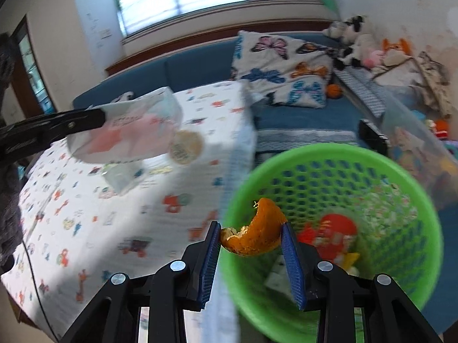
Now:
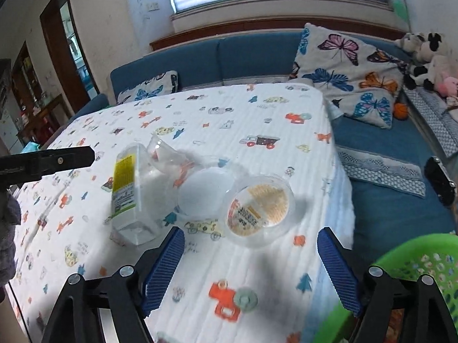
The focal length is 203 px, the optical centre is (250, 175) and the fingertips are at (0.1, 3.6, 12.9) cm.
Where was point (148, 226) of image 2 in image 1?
[125, 179]
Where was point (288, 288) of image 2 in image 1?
[209, 186]
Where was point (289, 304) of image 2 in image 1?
[210, 195]
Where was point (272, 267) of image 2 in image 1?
[198, 178]
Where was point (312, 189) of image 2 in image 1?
[224, 138]
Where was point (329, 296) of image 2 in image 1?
[235, 186]
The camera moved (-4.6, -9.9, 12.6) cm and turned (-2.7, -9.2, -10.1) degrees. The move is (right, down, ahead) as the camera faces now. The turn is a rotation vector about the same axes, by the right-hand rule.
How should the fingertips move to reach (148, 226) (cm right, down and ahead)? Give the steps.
Match in image 1: (125, 179)
Lens distortion: too large to triangulate
Depth ≈ 17.8 cm
Right of the camera ≈ -10.1 cm
Down from the camera ≈ 5.0 cm
From the fingertips = (right, down, depth) - fingertips = (-10.1, 5.0, 17.8) - (0.1, 3.6, 12.9) = (-10.2, 1.4, 4.9) cm
Would closing now pinch that exact spot? no
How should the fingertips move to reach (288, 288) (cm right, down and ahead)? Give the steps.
Match in image 1: (209, 186)
Lens distortion: too large to triangulate
Depth ≈ 15.1 cm
Right of the camera ≈ 3.2 cm
Down from the camera ≈ 9.5 cm
From the fingertips = (right, down, depth) - fingertips = (3.2, 9.5, 15.1) - (0.1, 3.6, 12.9) = (3.1, 5.9, 2.2) cm
Would closing now pinch that exact spot? no
